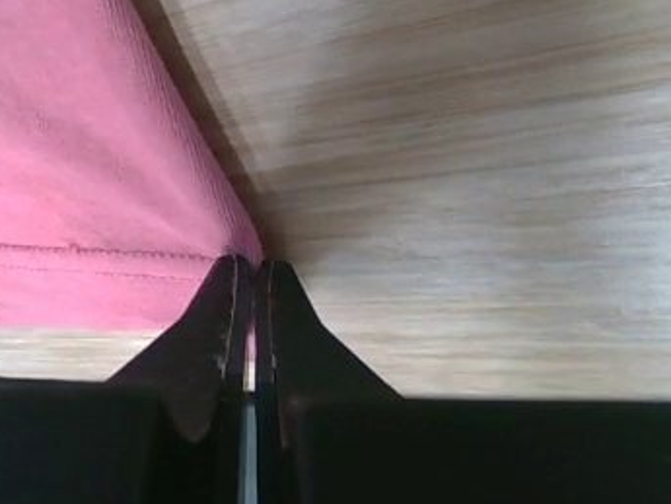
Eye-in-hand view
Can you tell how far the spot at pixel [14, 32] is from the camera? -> Its depth is about 0.124 m.
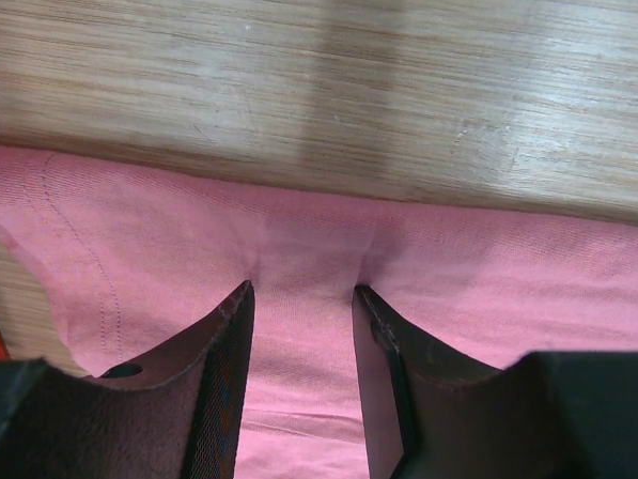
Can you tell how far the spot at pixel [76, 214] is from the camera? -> Its depth is about 0.138 m.
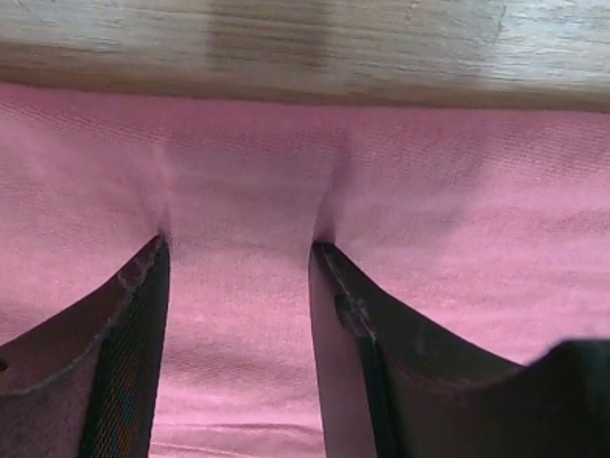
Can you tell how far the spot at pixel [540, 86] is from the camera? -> Its depth is about 0.118 m.
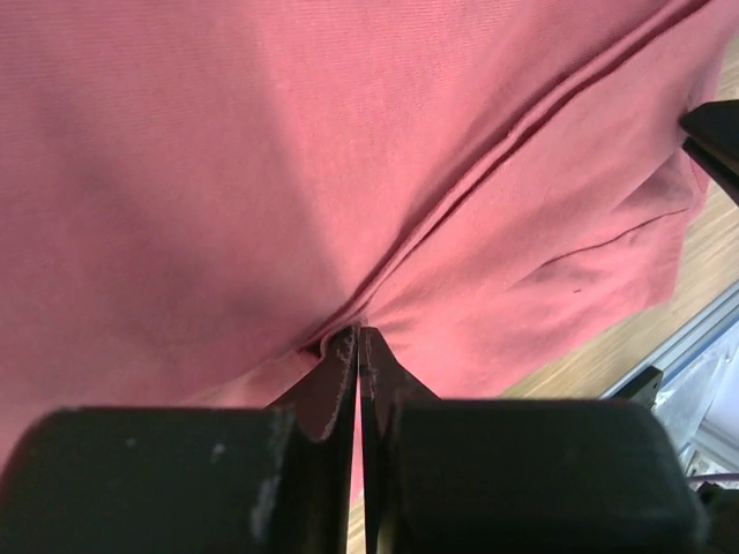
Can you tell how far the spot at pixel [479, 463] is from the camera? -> Its depth is about 0.032 m.
